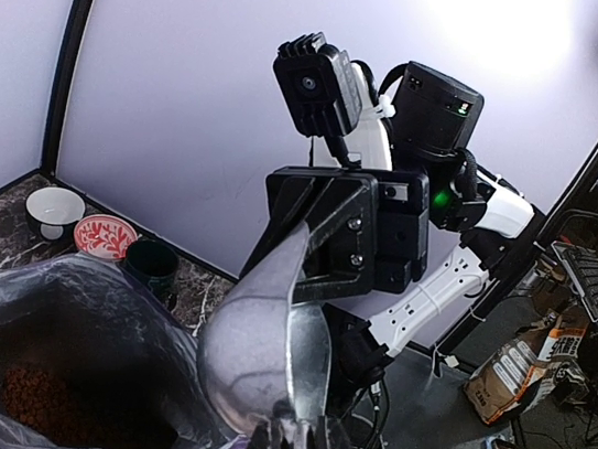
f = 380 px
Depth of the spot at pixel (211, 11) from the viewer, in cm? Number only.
58.0

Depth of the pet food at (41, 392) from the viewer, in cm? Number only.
28.6

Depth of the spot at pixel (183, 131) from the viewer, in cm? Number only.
68.5

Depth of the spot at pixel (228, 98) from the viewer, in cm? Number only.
64.4

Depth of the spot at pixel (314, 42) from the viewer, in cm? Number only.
16.8

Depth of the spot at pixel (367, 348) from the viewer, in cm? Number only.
53.6

